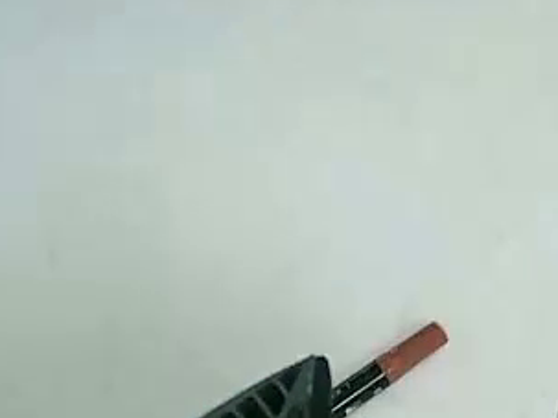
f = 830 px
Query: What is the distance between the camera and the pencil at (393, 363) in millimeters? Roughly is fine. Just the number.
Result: 273
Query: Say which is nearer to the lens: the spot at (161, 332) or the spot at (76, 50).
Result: spot at (161, 332)
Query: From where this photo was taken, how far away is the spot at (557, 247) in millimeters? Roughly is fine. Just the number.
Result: 293
